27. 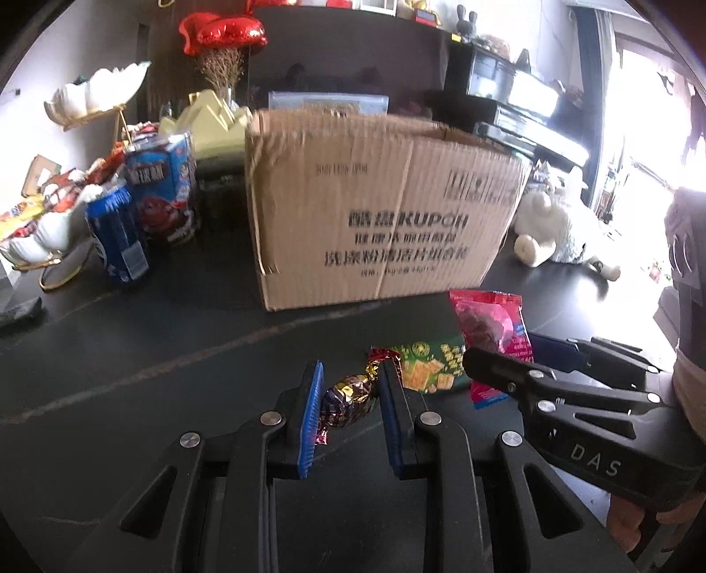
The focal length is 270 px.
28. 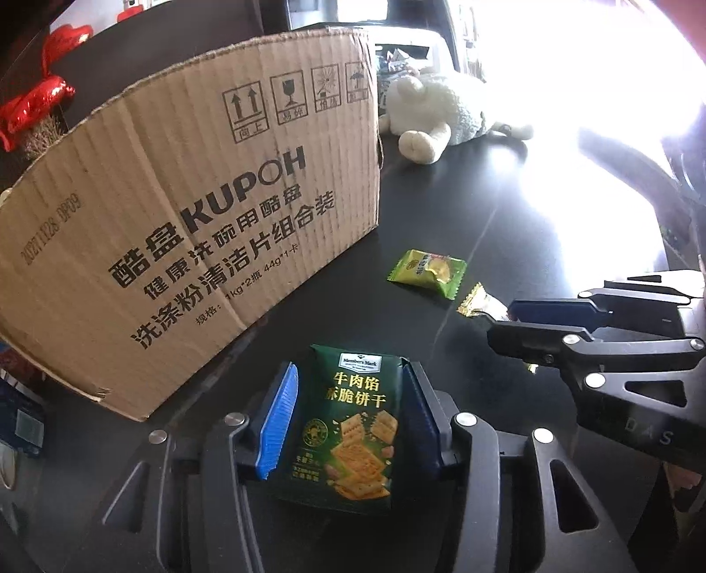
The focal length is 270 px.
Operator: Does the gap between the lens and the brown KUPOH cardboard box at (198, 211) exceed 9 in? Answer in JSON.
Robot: {"value": false}
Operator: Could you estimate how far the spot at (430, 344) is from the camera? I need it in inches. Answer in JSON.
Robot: {"value_in": 6}
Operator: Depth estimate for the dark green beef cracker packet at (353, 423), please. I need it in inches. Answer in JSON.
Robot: {"value_in": 4}
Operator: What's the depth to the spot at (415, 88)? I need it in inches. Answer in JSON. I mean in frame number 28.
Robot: {"value_in": 10}
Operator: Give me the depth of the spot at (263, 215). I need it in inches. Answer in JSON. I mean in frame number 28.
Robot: {"value_in": 5}
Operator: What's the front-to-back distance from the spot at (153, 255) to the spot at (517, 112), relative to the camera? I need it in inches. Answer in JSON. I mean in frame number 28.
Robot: {"value_in": 10}
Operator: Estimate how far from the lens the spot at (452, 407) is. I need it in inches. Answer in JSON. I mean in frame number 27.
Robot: {"value_in": 7}
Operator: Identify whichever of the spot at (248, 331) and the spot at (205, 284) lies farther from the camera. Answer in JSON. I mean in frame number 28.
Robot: {"value": "spot at (248, 331)"}
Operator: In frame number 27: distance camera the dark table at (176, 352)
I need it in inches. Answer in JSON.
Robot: {"value_in": 7}
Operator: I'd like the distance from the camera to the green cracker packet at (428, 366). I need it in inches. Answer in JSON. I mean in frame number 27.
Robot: {"value_in": 8}
